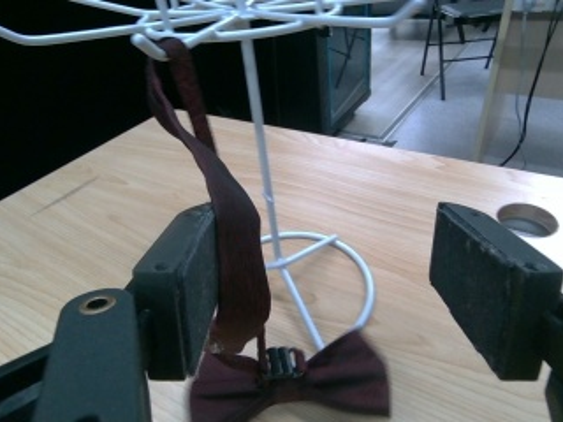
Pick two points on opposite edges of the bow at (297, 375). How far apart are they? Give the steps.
Real span ≈ 12.3 cm
Endpoints: (194, 379), (386, 373)
Span in pixels = √((386 − 194)² + (379 − 373)²) = 192 px
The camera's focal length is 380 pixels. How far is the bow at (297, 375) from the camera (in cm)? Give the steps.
Depth = focal length × real span / span in pixels = 380 × 12.3 / 192 = 24.3 cm
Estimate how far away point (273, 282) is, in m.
0.315
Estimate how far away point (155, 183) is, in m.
0.460
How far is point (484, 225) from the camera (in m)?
0.087
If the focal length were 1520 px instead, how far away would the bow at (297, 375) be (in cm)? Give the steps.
Depth = focal length × real span / span in pixels = 1520 × 12.3 / 192 = 97.4 cm
